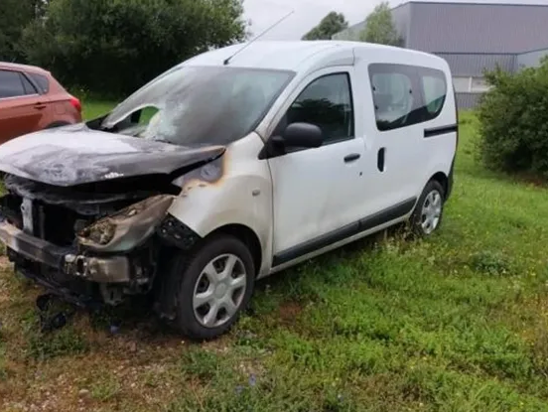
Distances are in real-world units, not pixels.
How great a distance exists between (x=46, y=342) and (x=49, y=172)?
3.64ft

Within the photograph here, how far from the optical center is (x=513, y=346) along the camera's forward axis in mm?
3723

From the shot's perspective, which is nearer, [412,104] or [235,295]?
[235,295]

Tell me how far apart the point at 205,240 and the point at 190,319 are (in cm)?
49

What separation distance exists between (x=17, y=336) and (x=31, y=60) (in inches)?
850

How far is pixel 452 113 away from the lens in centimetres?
608

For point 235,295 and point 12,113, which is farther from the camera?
point 12,113

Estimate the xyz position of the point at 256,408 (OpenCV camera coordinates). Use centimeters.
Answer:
(-9, 104, 290)

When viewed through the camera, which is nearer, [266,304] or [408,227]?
[266,304]

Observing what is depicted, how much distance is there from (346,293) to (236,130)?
1.58 metres

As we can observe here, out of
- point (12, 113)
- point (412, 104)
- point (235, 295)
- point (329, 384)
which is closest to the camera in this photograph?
point (329, 384)

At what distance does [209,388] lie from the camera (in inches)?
121

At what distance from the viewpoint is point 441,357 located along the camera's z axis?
11.6ft

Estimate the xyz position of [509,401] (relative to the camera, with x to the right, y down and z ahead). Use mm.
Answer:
(1283, 1064, 3140)

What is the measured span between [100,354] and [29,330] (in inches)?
22.8

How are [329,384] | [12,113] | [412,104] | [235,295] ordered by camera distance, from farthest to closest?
[12,113], [412,104], [235,295], [329,384]

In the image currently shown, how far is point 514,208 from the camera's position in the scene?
8.25 metres

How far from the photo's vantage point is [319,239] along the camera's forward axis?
431cm

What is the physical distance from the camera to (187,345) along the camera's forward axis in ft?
11.6

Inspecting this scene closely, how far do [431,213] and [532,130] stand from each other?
8579 mm

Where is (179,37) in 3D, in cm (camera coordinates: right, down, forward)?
(-364, -649, 2116)

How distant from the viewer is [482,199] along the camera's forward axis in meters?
8.80

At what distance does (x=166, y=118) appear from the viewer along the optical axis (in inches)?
161
